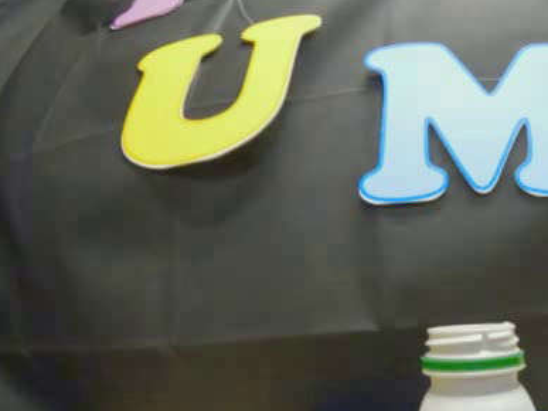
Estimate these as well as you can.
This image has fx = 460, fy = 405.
measured depth of the surface at 251,381:
24.0 inches
depth at the surface at 221,121:
29.5 inches
the surface at 387,44 depth value:
28.0 inches
the surface at 380,390-the surface at 262,65 closer to camera:
the surface at 380,390
proximity winner the surface at 380,13 vs the surface at 537,132:
the surface at 537,132
Distance (the surface at 262,65, the surface at 387,44):
8.2 inches
